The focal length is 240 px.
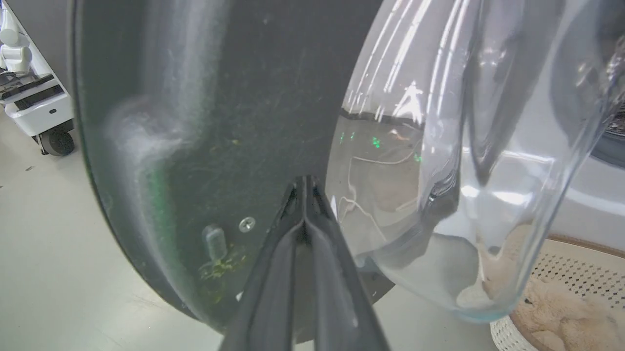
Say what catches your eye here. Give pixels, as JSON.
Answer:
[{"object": "bowl", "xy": [463, 146]}]

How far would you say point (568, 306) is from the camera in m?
0.369

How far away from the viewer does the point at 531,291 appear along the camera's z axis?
410 millimetres

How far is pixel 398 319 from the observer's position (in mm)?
512

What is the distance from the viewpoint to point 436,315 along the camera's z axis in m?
0.502

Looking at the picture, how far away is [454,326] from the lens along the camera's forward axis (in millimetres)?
480
